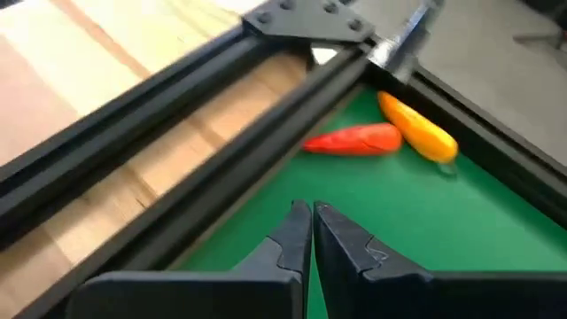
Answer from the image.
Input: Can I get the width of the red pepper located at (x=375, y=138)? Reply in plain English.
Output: roughly 0.6 inches
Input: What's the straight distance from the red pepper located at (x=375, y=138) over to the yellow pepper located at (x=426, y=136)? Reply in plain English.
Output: Around 1.2 inches.
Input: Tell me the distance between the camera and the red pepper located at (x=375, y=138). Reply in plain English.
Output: The red pepper located at (x=375, y=138) sits about 6.2 inches away.
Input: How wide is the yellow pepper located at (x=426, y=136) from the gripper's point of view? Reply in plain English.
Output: Somewhere near 0.7 inches.
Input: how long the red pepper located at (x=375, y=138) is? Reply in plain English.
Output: Approximately 2.2 inches.
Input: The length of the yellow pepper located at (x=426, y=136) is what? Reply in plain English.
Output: 1.9 inches, roughly.
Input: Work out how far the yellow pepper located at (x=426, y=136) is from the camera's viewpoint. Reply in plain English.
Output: 6.4 inches, roughly.
